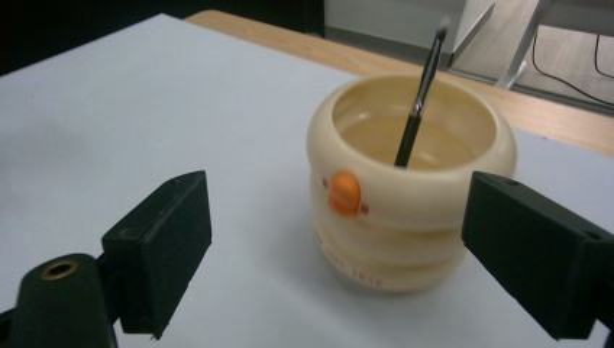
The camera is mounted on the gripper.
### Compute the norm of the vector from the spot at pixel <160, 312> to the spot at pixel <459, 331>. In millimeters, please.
173 millimeters.

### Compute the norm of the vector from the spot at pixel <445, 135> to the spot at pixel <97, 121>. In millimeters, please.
345 millimeters.

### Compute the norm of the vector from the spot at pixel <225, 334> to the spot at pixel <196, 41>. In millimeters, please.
416 millimeters.

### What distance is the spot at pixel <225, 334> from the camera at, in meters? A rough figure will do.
0.18 meters.

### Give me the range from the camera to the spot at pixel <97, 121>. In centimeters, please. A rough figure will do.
34 centimeters.

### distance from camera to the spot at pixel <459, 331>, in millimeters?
178 millimeters.

